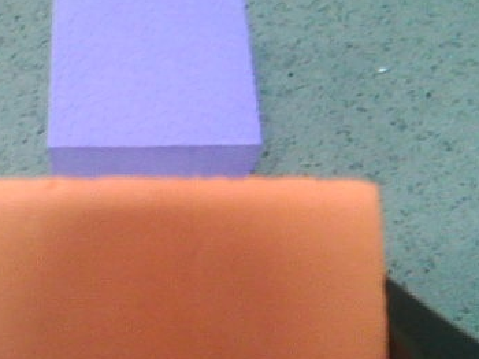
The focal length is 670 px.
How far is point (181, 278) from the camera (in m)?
0.083
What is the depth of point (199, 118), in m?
0.191
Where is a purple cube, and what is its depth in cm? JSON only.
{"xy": [151, 74], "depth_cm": 19.8}
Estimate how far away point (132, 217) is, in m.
0.084
